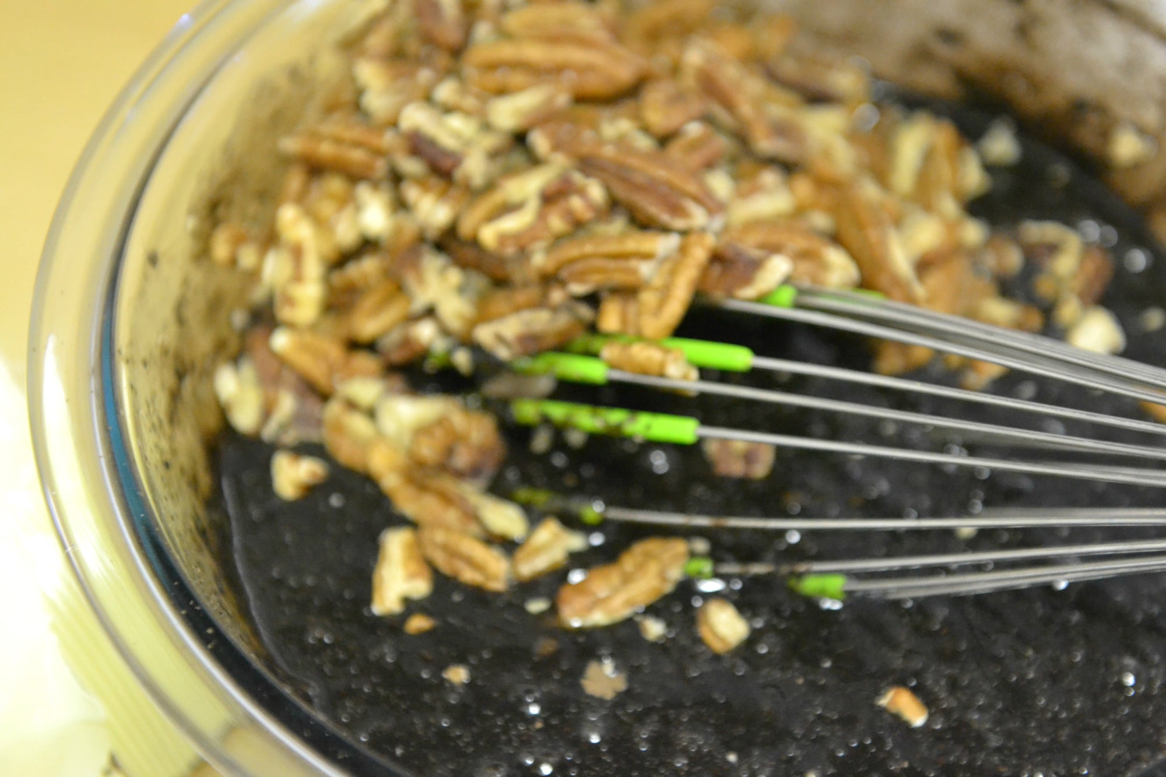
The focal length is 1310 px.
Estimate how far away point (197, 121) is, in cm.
18.9
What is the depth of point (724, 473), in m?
0.201
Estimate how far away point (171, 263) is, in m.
0.188
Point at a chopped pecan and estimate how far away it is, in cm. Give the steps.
Pixel: (555, 67)
Endpoints: (462, 60), (646, 69)
Span in pixels = √((646 − 462)² + (69 − 60)²) = 184 px
Real span ≈ 3.0 cm
Distance from the camera = focal length × real span ÷ span in pixels = 1310 × 3.0 ÷ 184 = 21.4 cm
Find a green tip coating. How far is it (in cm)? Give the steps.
Pixel: (607, 420)
Endpoints: (509, 406), (696, 432)
Span in pixels = √((696 − 509)² + (432 − 406)²) = 189 px
Real span ≈ 2.8 cm
Distance from the camera = focal length × real span ÷ span in pixels = 1310 × 2.8 ÷ 189 = 19.4 cm
